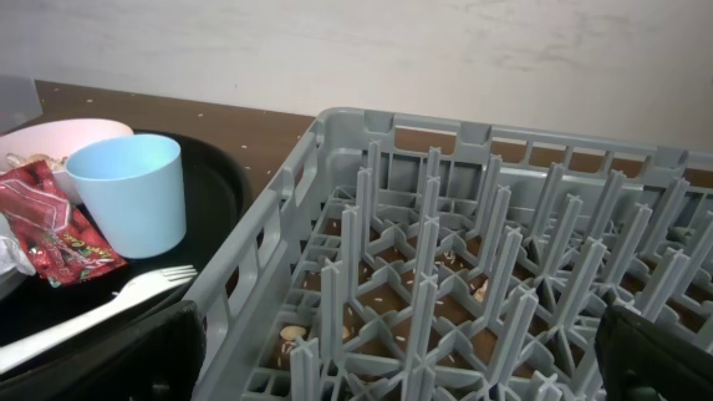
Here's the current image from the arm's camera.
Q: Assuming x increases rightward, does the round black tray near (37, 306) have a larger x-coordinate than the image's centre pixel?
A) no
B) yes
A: A
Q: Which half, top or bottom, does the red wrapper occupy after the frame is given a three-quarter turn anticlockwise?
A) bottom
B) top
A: B
